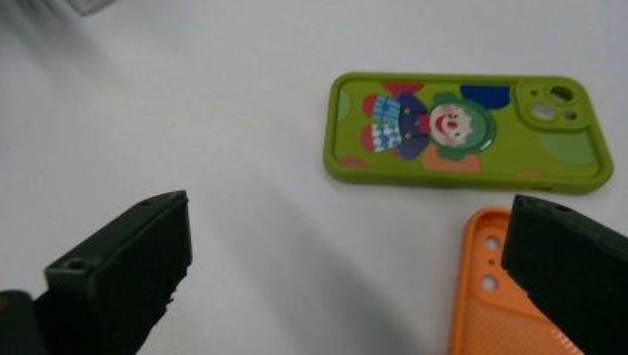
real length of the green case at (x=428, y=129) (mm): 150
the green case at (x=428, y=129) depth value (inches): 7.3
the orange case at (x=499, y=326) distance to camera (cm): 14.5
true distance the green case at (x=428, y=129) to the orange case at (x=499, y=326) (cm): 10.6
